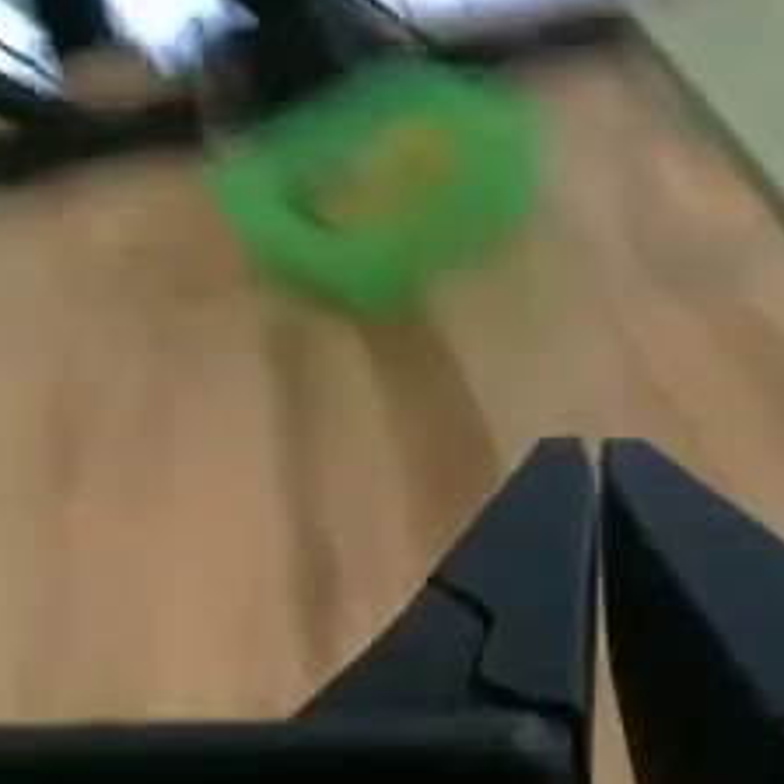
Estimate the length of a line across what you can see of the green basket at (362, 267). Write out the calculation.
Real span: about 16.6 cm
Edges: (257, 261), (530, 105)
Span in pixels = sqrt((530 - 257)^2 + (261 - 105)^2) = 314 px
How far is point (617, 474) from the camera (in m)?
0.096
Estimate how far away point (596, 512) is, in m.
0.088
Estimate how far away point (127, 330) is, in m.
0.598
